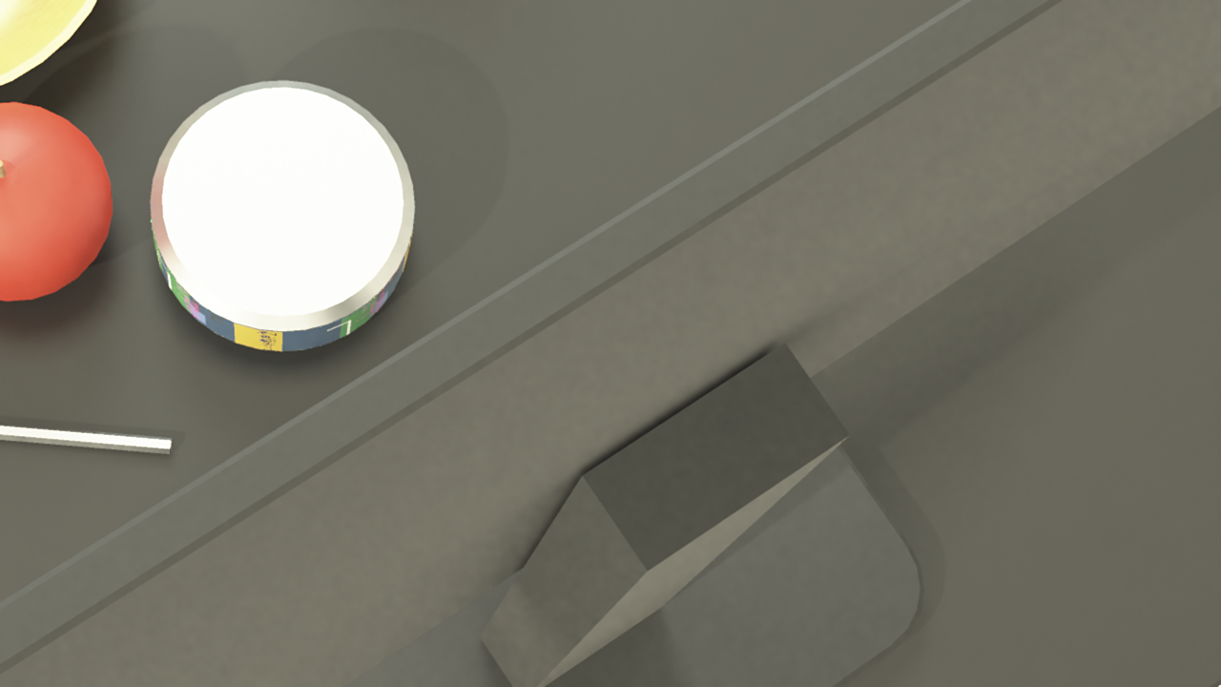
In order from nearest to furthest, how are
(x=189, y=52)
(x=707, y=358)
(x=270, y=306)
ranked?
(x=707, y=358) → (x=270, y=306) → (x=189, y=52)

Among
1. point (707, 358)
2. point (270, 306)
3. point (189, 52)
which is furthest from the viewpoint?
point (189, 52)

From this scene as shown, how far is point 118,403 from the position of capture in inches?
31.61

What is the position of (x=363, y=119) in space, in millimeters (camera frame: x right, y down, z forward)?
(-81, -73, 801)

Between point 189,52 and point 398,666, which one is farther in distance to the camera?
point 189,52

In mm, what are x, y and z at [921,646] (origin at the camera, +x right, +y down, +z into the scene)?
(104, 101, 819)

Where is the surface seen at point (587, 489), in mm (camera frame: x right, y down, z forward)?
(-5, 32, 534)

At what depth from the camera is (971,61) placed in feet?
1.17

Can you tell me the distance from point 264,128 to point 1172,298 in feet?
1.05

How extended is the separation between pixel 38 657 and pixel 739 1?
58.2 cm

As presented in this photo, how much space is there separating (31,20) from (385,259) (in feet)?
0.49

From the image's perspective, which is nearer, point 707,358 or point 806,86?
point 707,358

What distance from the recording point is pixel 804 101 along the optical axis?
0.35 metres

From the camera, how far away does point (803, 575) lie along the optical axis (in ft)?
2.65

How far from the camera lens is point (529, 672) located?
0.74m

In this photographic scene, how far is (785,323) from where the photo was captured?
525mm

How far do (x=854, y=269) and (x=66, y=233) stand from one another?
33.6cm

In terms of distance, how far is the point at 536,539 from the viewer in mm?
620

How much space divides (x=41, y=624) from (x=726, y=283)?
0.14m

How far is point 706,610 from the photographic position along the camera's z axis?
802mm

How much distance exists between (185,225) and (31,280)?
5.1cm

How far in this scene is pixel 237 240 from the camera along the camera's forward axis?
785 mm

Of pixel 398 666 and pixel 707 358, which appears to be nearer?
pixel 707 358
